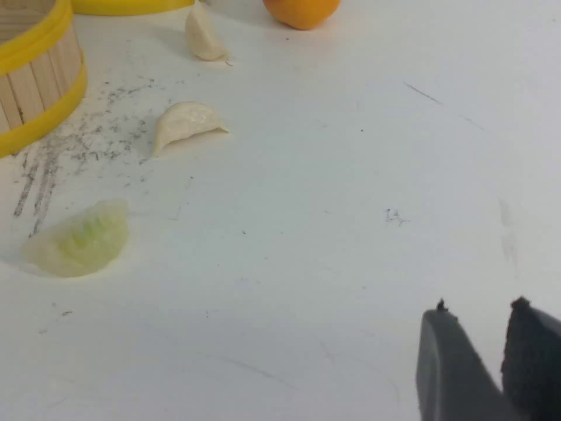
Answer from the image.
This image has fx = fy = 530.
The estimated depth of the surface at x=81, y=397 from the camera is 22.3 centimetres.
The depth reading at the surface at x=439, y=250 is 29.6 centimetres.
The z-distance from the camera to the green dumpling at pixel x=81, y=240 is 26.4 centimetres.
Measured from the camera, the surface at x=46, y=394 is 22.4 centimetres away.
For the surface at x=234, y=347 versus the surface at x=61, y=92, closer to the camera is the surface at x=234, y=347.
